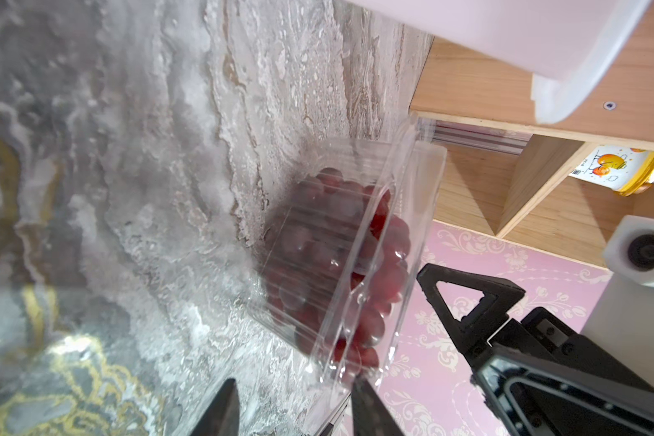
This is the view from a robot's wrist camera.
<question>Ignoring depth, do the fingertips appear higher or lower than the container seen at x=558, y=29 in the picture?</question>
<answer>lower</answer>
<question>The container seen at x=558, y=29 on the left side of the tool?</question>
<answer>no</answer>
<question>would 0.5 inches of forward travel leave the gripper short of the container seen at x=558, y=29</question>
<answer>yes</answer>
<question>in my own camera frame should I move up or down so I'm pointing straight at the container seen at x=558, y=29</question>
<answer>up</answer>
